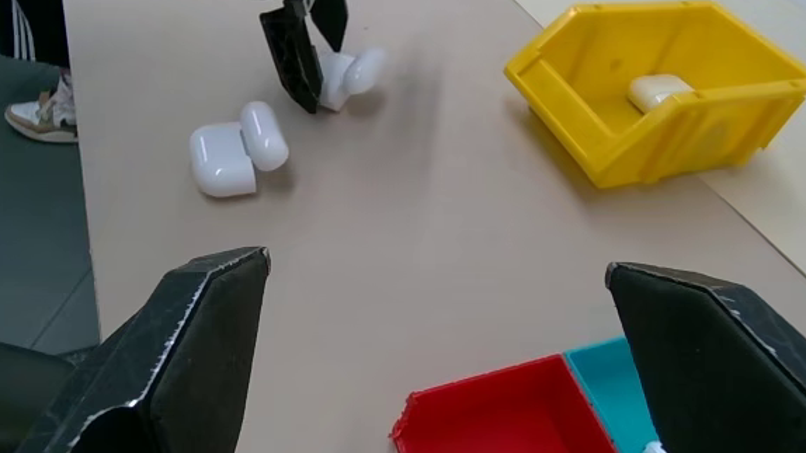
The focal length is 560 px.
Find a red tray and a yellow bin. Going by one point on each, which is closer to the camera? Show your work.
Red tray: at (518, 425), depth ≈ 23.8 cm
Yellow bin: at (575, 96), depth ≈ 35.3 cm
Compare the depths: 23.8 < 35.3
Answer: red tray
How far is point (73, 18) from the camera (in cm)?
41.8
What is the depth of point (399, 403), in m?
0.237
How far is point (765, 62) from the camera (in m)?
0.379
